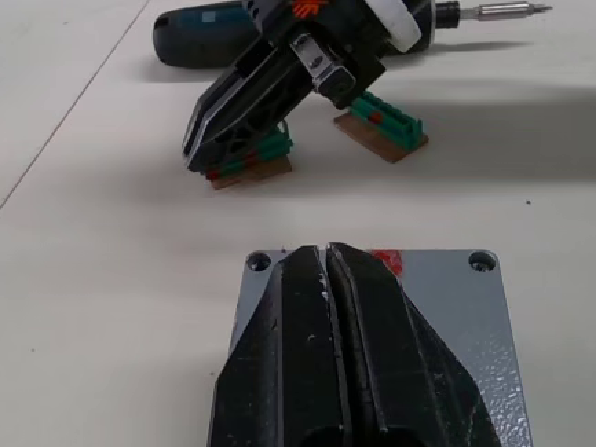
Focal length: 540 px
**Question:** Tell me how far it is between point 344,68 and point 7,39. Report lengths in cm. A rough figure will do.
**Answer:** 30 centimetres

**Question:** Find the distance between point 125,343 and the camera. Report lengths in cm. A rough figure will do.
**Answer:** 21 centimetres

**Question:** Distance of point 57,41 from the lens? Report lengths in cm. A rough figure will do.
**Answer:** 37 centimetres

